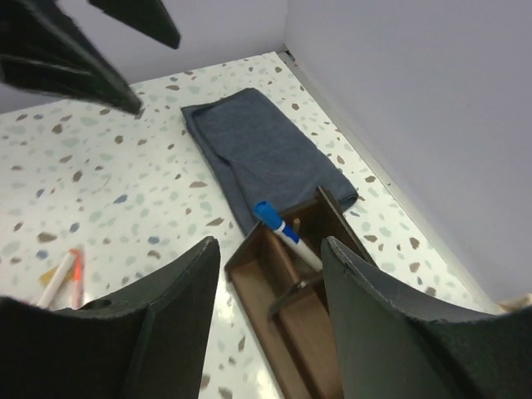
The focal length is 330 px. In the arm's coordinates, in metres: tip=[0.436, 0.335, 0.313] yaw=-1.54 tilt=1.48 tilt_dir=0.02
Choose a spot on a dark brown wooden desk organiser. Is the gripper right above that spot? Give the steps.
Dark brown wooden desk organiser: at (296, 338)
Where the gripper would land: (245, 359)
Offset right in the image ≈ 0.049 m
Offset up in the image ≈ 0.006 m
Image right, in the arm's axes = (cos(yaw), sin(yaw)) = (cos(-1.54), sin(-1.54)) = (0.031, -1.000)
Image up, in the arm's axes = (-sin(yaw), cos(yaw)) = (1.000, 0.031)
Move = offset right × image right + offset up × image up = 0.049 × (0.031, -1.000) + 0.006 × (1.000, 0.031) = (0.008, -0.049) m
Target = tip + move = (0.436, 0.335) + (0.008, -0.049) = (0.444, 0.286) m
Length of the move = √(0.008² + (-0.049)²) = 0.050 m
Lined up (within 0.02 m)? 0.050 ≥ 0.02, so no
